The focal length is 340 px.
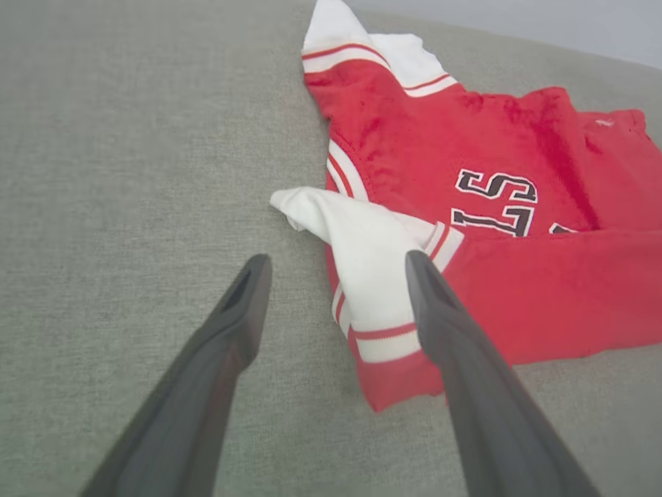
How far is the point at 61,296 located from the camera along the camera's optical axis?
0.181 metres

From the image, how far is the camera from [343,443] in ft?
0.585

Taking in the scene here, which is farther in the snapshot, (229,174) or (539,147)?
(539,147)

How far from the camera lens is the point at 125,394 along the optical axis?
0.169m

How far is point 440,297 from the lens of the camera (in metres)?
0.083

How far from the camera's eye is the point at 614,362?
0.741 feet

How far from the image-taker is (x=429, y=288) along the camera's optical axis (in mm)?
86

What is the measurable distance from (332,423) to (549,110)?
305 mm

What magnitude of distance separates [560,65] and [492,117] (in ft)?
0.609

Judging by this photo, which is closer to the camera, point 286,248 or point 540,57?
point 286,248

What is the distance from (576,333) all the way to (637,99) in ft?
1.186

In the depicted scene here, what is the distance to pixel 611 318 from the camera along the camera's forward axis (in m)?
0.225

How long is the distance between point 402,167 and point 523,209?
3.96 inches

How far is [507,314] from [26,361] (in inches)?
10.29

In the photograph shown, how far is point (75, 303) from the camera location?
7.10 inches

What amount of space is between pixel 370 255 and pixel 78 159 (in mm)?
191

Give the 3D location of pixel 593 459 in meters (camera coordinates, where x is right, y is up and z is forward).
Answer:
(0.166, -0.134, 0.201)

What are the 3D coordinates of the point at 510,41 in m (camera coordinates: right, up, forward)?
(0.219, 0.253, 0.387)

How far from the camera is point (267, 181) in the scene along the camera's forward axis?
0.229 m

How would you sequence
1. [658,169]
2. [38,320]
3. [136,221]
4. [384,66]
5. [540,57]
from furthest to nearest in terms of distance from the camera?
[540,57] → [658,169] → [384,66] → [136,221] → [38,320]

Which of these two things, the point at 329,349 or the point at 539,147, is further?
the point at 539,147

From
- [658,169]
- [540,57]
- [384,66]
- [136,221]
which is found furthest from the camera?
[540,57]

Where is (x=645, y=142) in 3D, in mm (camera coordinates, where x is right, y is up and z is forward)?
(336, 113, 327)
